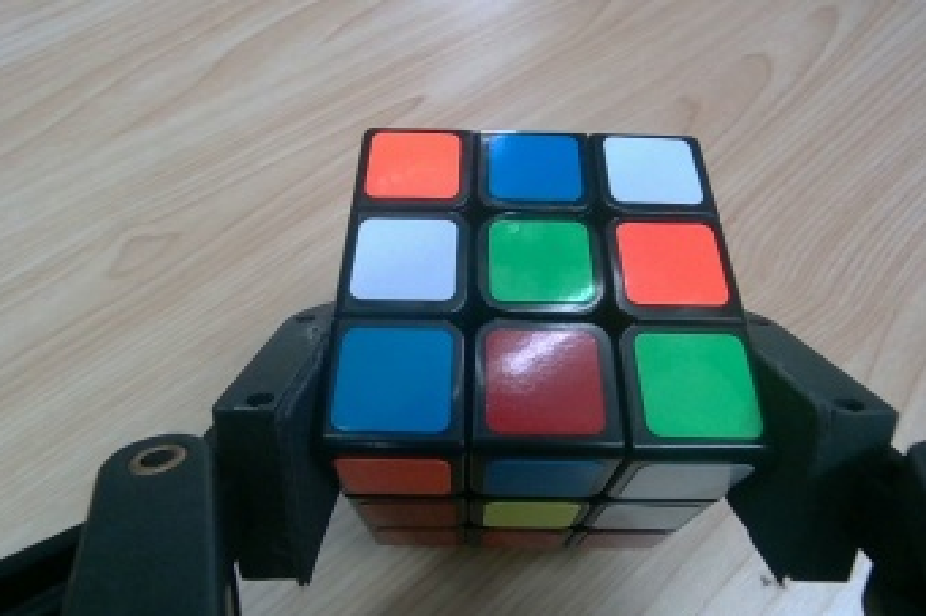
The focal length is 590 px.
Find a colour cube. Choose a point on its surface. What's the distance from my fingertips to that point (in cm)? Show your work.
Where the fingertips would meet: pixel (520, 365), depth ≈ 11.4 cm
Colour cube: pixel (544, 411), depth ≈ 7.7 cm
Ahead = object depth - fingertip depth = 7.7 - 11.4 = -3.7 cm
Right of the fingertips ≈ 0.0 cm
Down from the fingertips ≈ 0.4 cm
Distance = sqrt(ahead^2 + right^2 + down^2) = sqrt((-3.7)^2 + 0.0^2 + 0.4^2) = 3.7 cm
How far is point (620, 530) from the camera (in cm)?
10.0
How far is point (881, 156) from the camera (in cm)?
19.7
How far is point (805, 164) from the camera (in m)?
0.194
